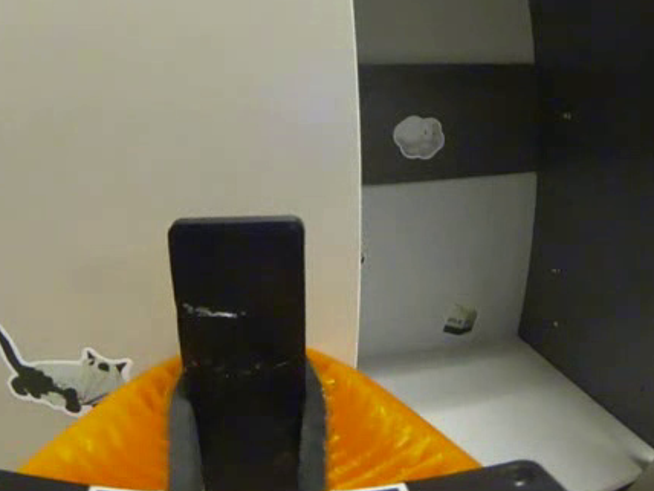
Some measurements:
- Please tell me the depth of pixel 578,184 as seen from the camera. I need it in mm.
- ~403 millimetres
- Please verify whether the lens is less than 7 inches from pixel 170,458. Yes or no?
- Yes
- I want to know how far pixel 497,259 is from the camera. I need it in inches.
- ~20.3 inches
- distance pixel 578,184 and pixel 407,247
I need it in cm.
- ~18.4 centimetres
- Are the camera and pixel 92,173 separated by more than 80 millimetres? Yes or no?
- Yes
